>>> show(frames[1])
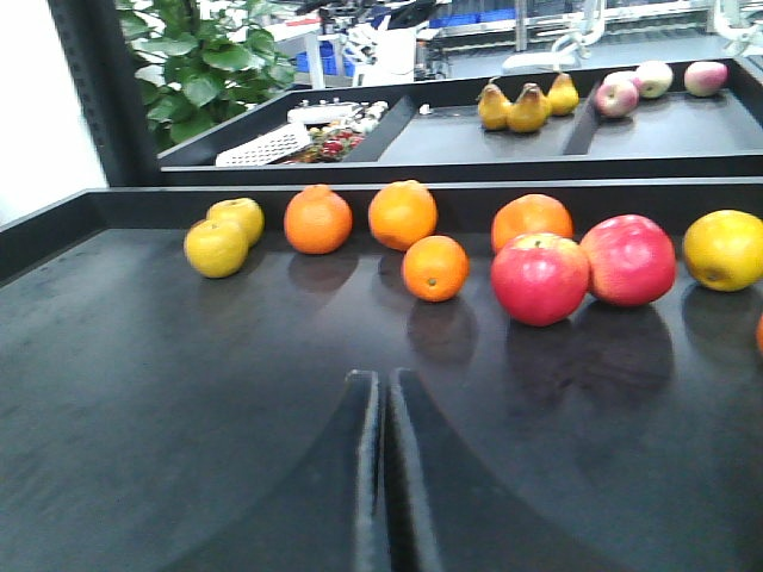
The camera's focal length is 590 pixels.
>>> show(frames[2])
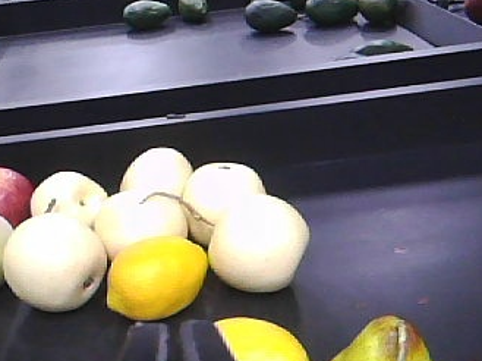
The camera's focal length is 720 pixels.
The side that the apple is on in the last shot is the left.
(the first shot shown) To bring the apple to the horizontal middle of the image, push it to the left.
